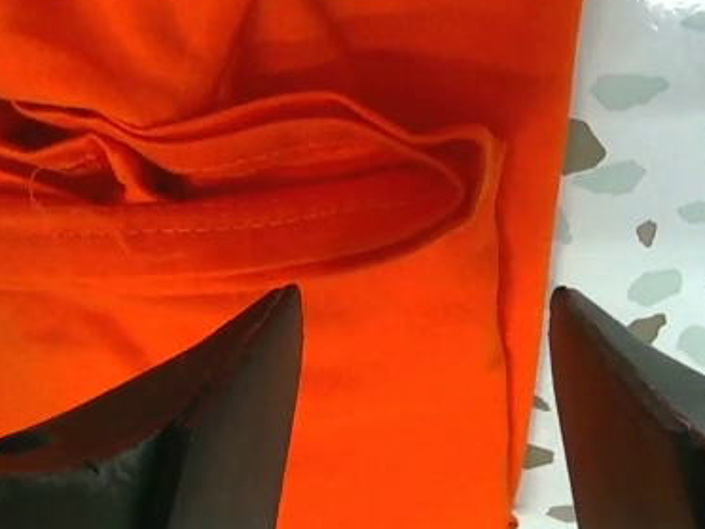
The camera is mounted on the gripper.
At what distance from the camera does the point at (x=118, y=150) appear in cm?
Answer: 16.3 cm
Which one is less deep in the scene, the point at (x=317, y=492) or the point at (x=226, y=126)?
Answer: the point at (x=226, y=126)
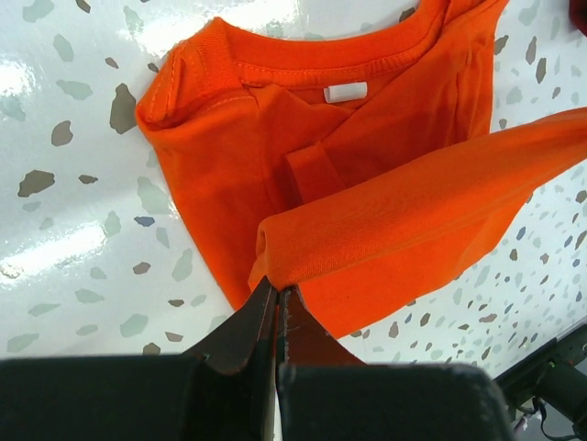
At what distance from the camera does the point at (x=451, y=120) appear in cm?
Answer: 26.1 cm
Which one is less deep in the scene, the point at (x=326, y=351) or the point at (x=316, y=153)?
Answer: the point at (x=326, y=351)
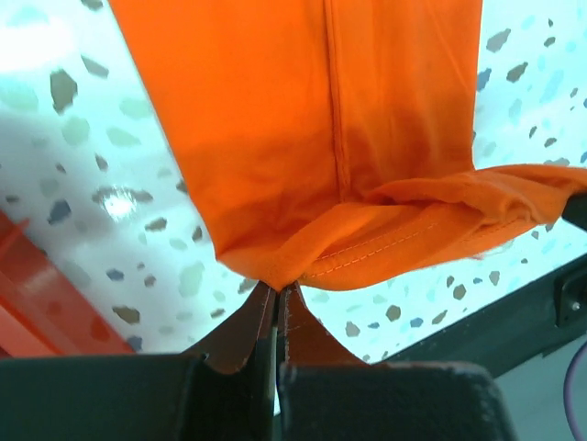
At what distance from the camera does the point at (x=93, y=220) appear in cm?
Answer: 20.4 cm
Which one is less deep in the scene, the point at (x=566, y=18) or the point at (x=128, y=116)?
Answer: the point at (x=128, y=116)
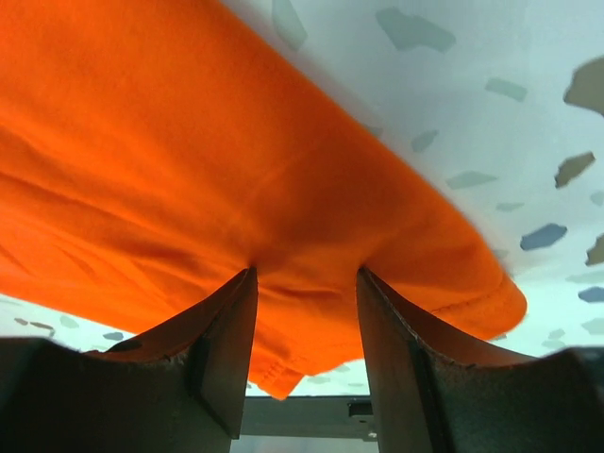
At what distance from the camera does the point at (x=91, y=49) appear in cm?
Answer: 9.0 cm
Which one is less deep in the scene, the point at (x=205, y=220) or the point at (x=496, y=48)?
Answer: the point at (x=496, y=48)
